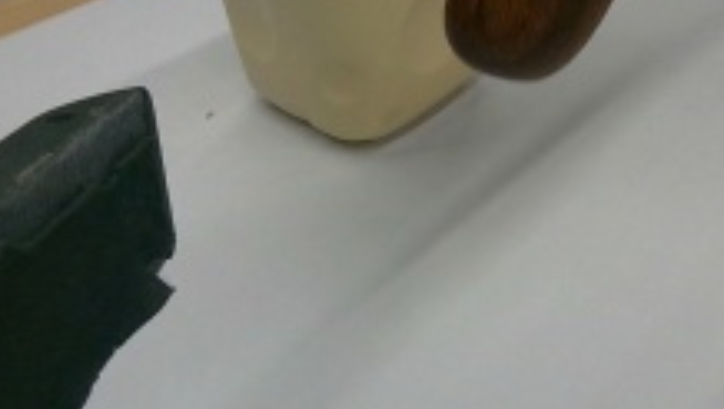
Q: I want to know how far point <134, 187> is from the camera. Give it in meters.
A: 0.080 meters, roughly.
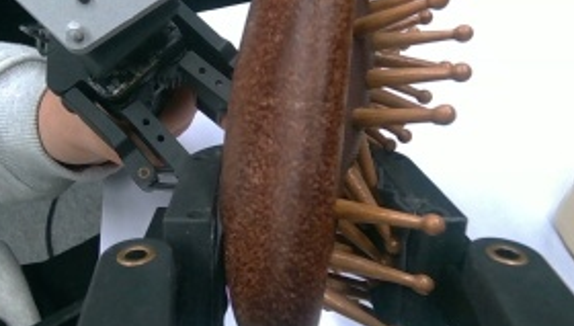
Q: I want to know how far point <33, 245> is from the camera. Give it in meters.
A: 1.088 meters, roughly.
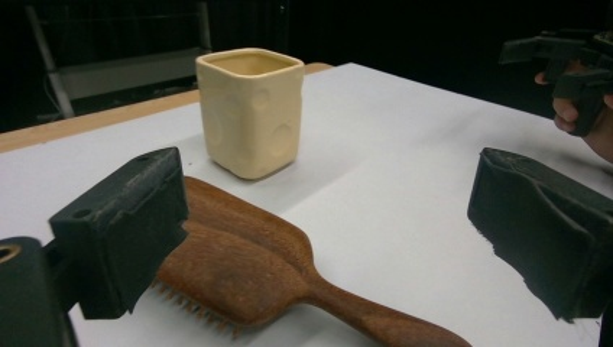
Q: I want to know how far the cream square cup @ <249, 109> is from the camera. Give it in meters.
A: 0.271 meters, roughly.
